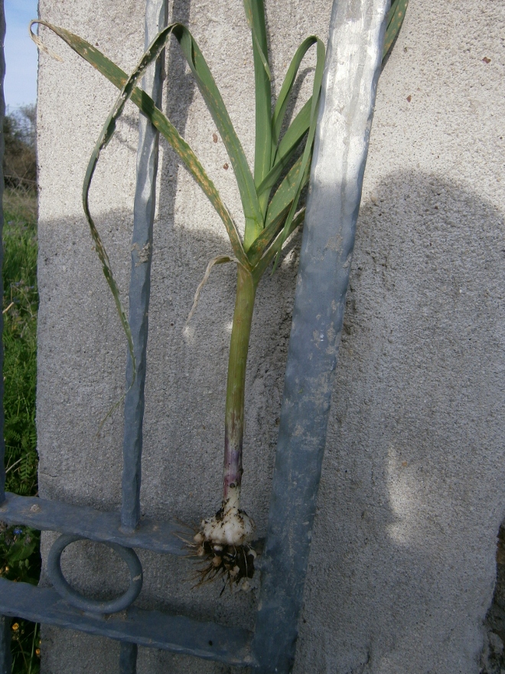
Input: Pick the nearer of the drooping leaf at (159,124) and the iron ring.
Output: drooping leaf
Input: So how far away from us is the plant stem in this picture (centimetres)? Digits only.
Output: 59.5
Input: How long is the plant stem, as best you can tell (centimetres)? Digits only.
Output: 24.3
Input: What does the root measure across (centimetres)? Digits only.
Output: 6.5
Input: Would the iron ring go between two walls 20 cm apart? Return a boolean.
Output: true
